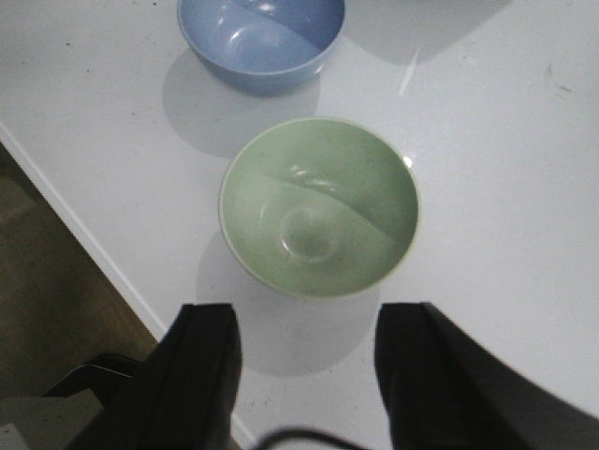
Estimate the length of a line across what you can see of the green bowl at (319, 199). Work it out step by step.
Actual span ≈ 13.0 cm
Edges: (220, 207), (417, 207)
Span in the image = 417 - 220 = 197 px
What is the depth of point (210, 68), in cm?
35.5
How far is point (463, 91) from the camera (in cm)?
41.4
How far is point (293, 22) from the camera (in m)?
0.42
